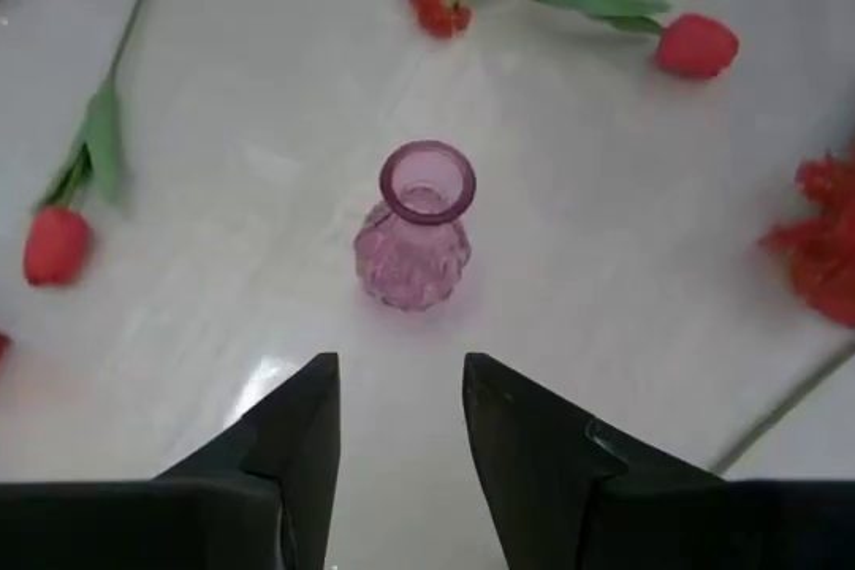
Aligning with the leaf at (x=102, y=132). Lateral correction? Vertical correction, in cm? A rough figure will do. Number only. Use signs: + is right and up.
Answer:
-17, 4
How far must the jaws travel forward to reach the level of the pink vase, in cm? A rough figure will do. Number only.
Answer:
13
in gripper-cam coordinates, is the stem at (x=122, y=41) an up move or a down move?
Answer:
up
